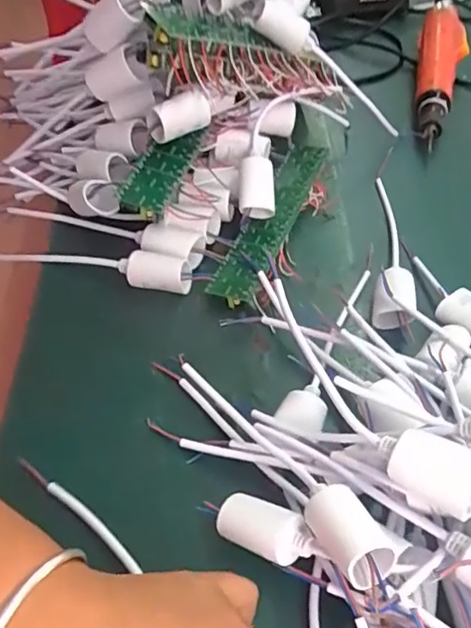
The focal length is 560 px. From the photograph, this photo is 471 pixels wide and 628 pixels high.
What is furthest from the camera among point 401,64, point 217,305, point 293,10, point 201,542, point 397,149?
point 401,64

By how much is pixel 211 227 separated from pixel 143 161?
0.075m

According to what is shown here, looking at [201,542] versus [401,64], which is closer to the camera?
[201,542]

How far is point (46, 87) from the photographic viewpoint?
59.6cm

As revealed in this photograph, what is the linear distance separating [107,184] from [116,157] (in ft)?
0.084

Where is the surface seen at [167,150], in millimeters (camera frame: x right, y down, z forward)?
(-54, -132, 473)

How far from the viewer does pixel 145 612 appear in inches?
9.02

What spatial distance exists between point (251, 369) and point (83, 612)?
0.670 ft

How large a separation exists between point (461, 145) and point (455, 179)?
4.1cm

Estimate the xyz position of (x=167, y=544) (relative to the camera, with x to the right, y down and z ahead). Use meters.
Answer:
(-0.038, 0.129, 0.305)

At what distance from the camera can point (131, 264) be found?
0.444 metres

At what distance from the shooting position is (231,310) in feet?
1.411

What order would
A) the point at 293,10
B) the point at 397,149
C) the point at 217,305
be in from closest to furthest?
1. the point at 217,305
2. the point at 293,10
3. the point at 397,149

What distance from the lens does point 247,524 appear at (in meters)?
0.294

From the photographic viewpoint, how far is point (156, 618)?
0.226 metres

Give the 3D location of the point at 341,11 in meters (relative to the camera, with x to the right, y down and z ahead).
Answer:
(0.140, -0.392, 0.753)

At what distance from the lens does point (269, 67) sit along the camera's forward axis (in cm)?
49.7

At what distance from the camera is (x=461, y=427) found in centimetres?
26.6

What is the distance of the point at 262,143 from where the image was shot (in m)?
0.490

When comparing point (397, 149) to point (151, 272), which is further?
point (397, 149)

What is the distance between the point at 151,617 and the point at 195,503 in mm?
94

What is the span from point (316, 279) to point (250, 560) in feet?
0.757
